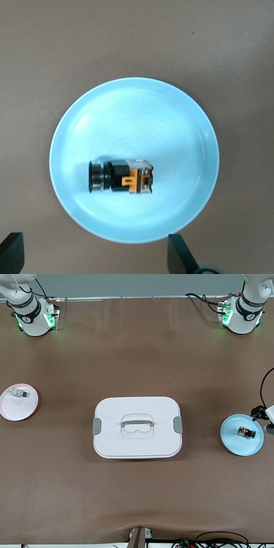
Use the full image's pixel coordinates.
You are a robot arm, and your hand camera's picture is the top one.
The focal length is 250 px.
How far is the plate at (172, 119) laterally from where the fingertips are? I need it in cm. It comes to 7.8 centimeters to the right.
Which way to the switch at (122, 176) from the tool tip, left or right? Right, that's it.
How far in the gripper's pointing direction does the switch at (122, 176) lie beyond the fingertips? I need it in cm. 8.8 centimeters or so.
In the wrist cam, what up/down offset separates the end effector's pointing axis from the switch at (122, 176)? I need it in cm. Jog 3.2 centimeters up.
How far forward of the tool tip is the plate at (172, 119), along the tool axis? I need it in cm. About 11.7 centimeters, forward only.
